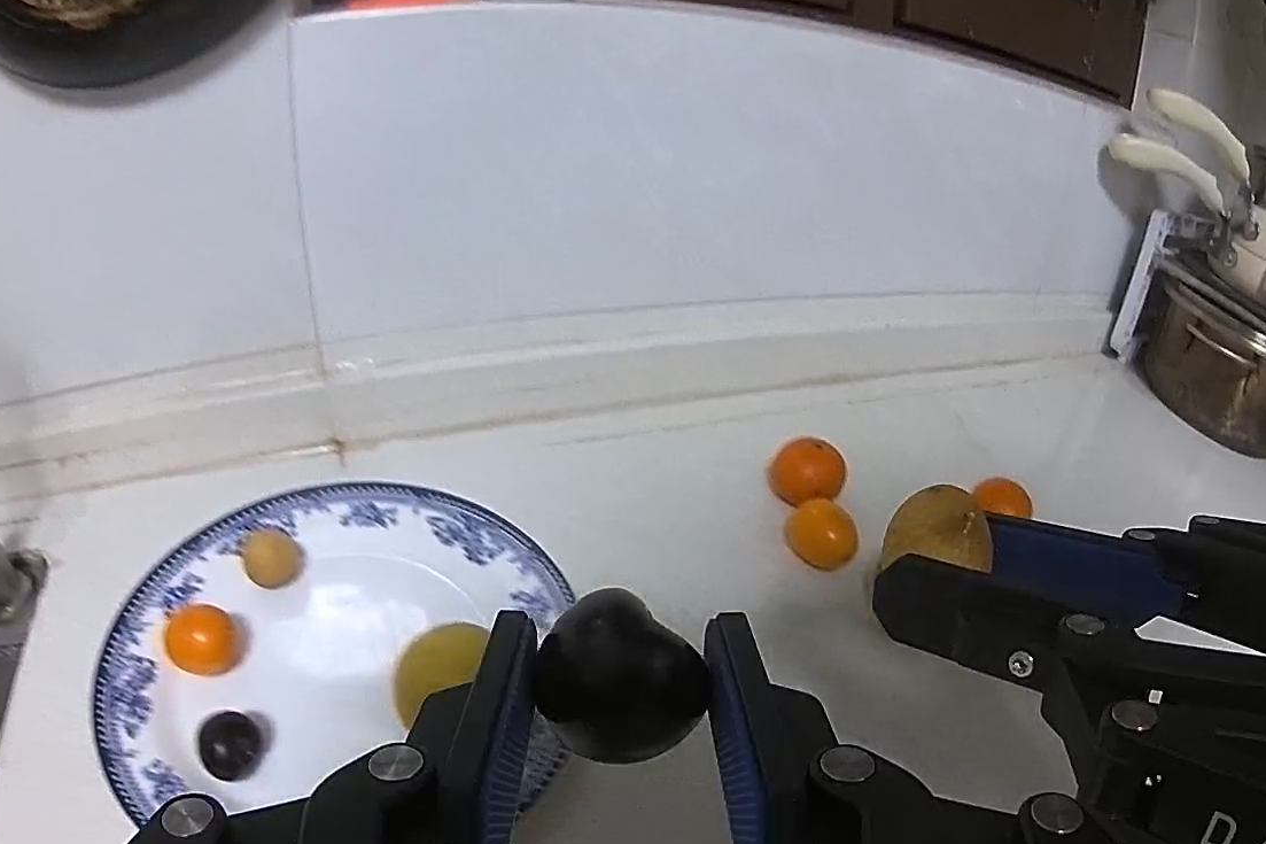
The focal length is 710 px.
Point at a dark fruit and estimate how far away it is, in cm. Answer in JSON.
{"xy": [618, 686], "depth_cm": 10.6}
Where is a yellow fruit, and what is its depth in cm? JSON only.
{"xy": [445, 659], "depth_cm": 23.2}
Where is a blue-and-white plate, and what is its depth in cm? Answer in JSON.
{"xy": [395, 562], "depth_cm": 32.3}
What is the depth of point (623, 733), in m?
0.107
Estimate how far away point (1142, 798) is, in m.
0.064
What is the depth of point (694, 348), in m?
0.447
